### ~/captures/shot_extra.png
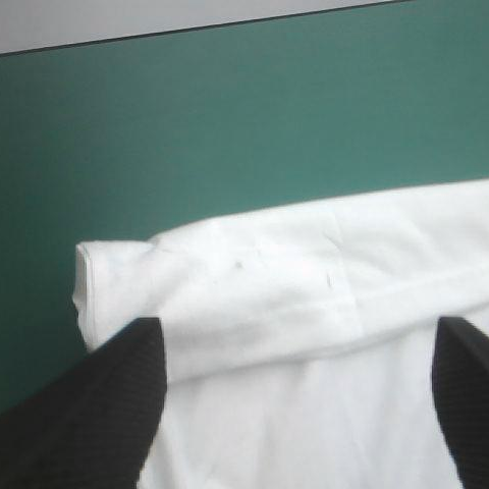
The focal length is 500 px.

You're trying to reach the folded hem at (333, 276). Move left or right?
Right.
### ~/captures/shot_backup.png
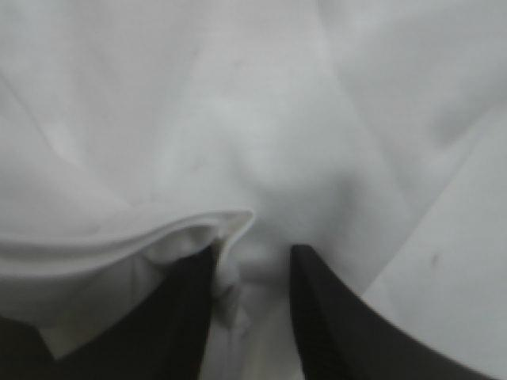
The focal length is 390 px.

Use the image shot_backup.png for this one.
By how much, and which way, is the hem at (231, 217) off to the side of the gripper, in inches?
Left: 0.3 in.
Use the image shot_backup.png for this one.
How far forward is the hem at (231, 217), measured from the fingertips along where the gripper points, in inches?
0.6 in.
